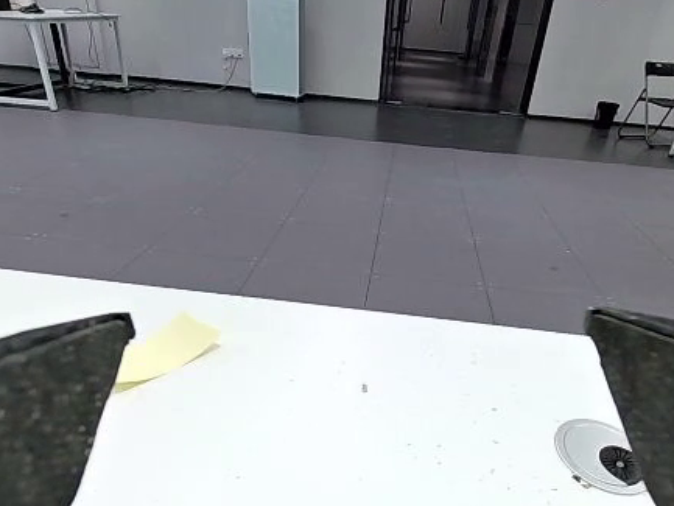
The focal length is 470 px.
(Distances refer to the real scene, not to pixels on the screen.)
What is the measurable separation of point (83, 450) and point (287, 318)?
13.56 inches

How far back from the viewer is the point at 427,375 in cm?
35.6

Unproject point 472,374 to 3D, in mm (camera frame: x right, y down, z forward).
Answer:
(108, 96, 358)

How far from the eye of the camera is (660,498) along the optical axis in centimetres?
6.7

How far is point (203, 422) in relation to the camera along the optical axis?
31.2cm

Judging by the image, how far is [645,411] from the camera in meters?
0.072

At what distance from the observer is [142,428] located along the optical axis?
1.004 feet

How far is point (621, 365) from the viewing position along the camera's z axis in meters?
0.079

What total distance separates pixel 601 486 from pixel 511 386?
9.6 cm

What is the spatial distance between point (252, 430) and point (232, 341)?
4.08 inches

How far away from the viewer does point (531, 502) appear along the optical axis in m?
0.252

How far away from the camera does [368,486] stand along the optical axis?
263 millimetres

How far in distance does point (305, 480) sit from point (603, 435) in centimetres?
20.6

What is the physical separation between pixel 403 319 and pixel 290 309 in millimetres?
107

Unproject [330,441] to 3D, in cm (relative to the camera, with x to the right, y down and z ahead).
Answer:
(-0.5, 12.2, 29.6)

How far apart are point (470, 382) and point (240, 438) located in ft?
0.570

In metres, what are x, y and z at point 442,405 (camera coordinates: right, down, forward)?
(0.076, 0.111, 0.326)

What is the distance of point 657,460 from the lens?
0.068 metres
